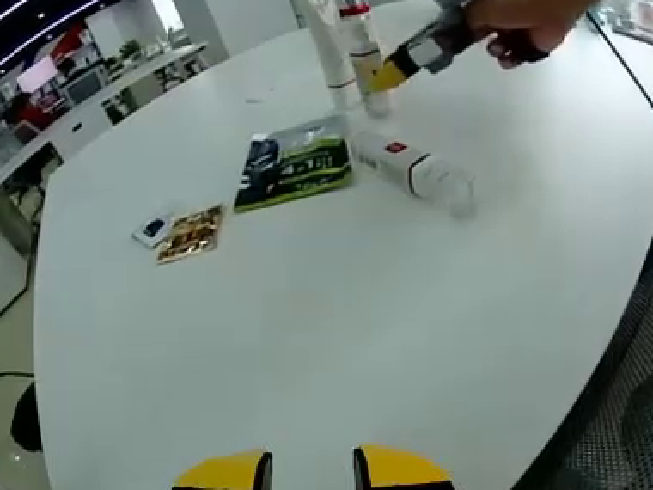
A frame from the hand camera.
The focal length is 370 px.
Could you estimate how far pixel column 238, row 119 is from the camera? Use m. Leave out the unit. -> 0.53
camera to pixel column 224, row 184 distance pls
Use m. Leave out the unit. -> 0.38
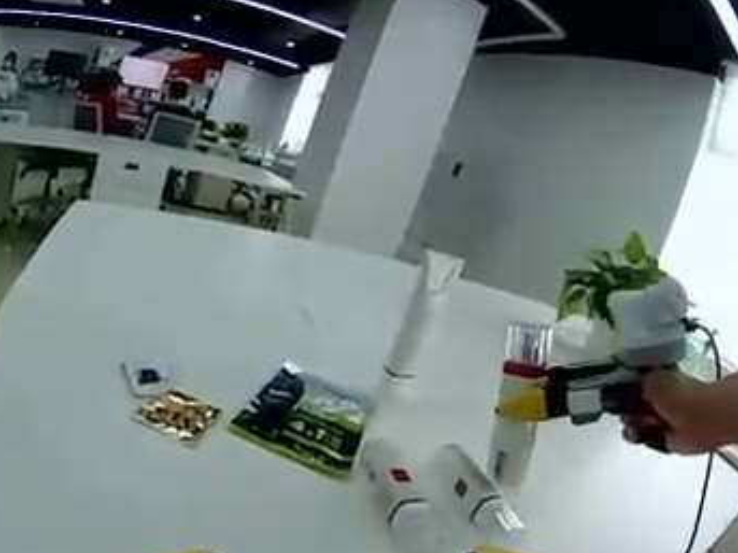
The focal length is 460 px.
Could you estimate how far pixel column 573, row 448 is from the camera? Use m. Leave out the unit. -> 0.58
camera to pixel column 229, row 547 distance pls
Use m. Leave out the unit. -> 0.25
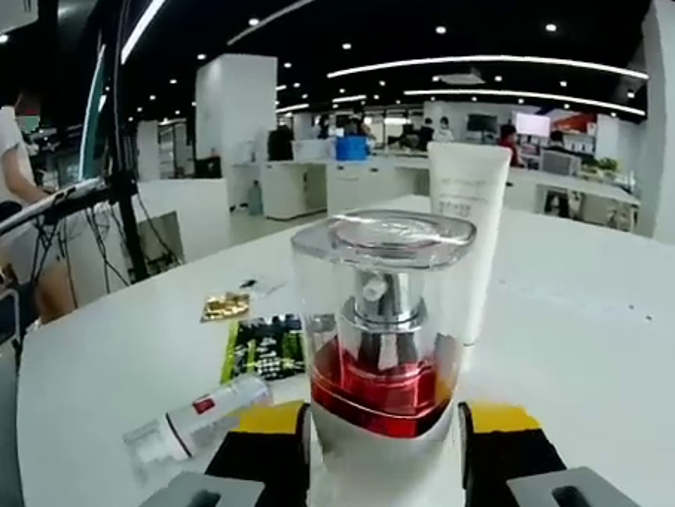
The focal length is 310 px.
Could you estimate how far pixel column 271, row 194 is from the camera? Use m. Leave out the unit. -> 3.87
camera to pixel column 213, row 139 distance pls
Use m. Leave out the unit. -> 4.36
